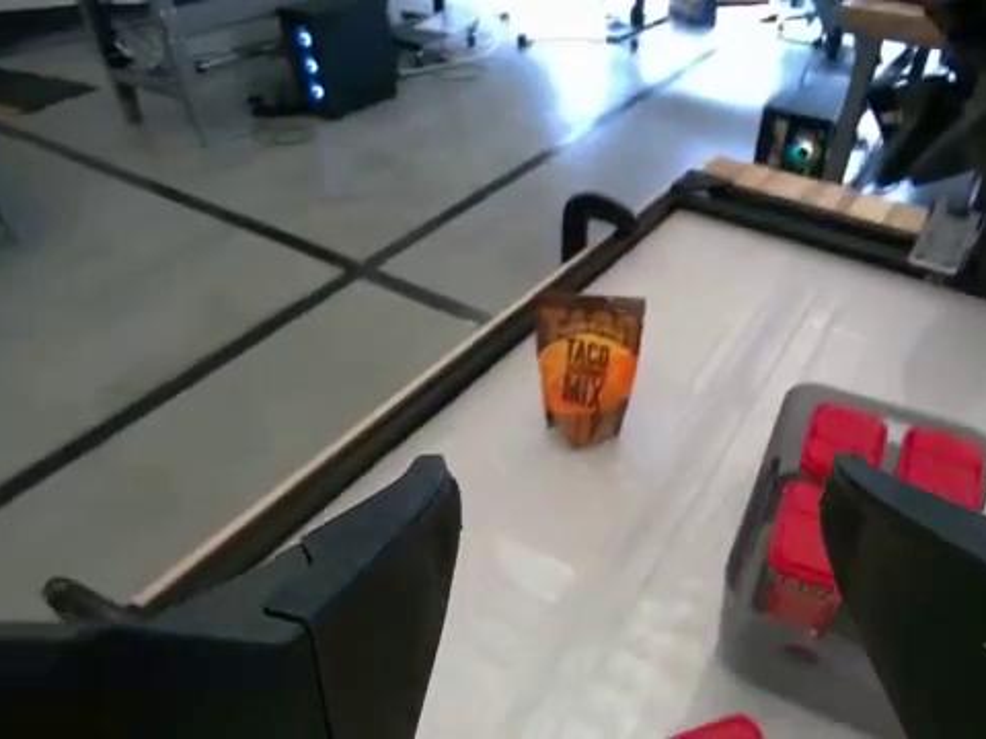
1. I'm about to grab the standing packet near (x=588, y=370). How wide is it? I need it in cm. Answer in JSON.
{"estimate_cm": 7.7}
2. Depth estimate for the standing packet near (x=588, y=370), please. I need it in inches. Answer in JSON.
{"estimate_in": 20.2}
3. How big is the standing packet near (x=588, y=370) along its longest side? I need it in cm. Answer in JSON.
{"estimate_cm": 12.5}
